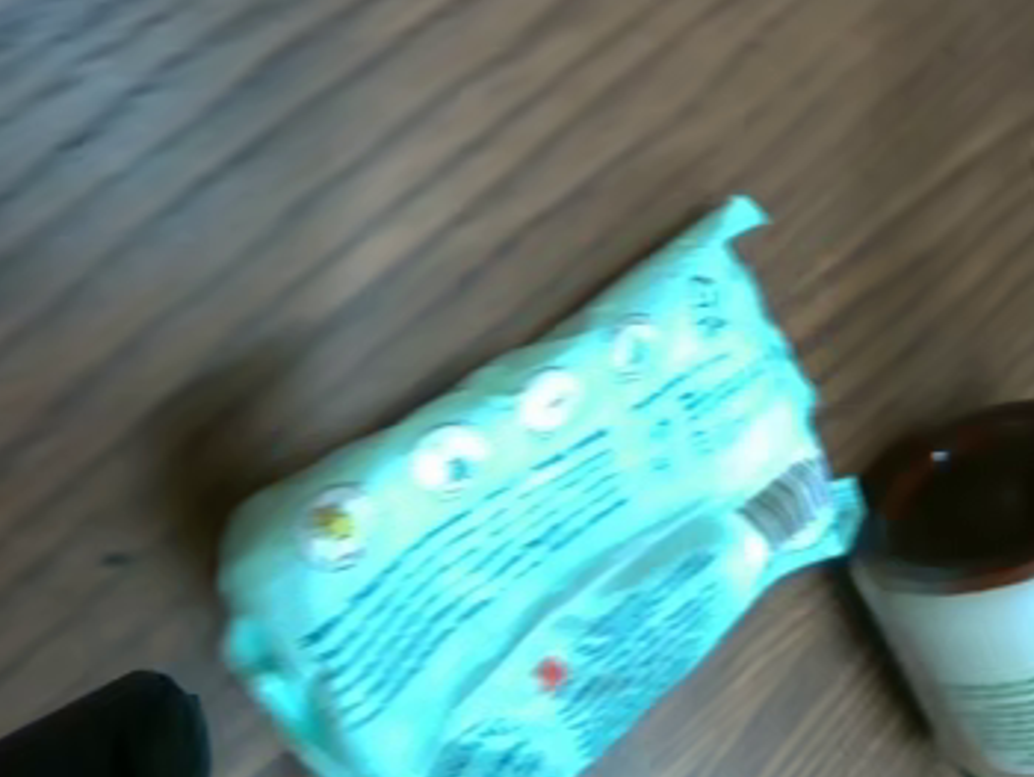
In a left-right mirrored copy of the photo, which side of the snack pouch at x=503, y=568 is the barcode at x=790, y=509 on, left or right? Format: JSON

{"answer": "left"}

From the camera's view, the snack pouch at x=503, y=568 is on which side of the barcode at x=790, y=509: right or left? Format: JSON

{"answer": "left"}

